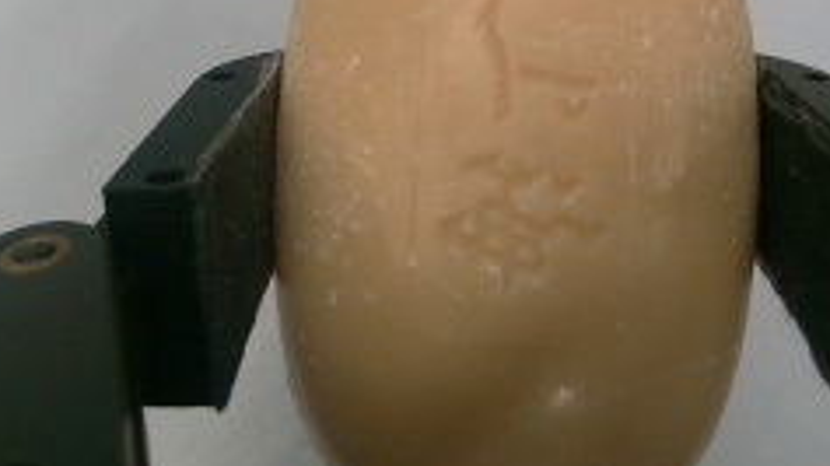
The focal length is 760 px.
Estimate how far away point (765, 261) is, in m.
0.094
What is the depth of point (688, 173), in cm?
8.0
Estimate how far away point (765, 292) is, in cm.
15.8
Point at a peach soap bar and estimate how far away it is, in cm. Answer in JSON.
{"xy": [516, 134], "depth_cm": 7.6}
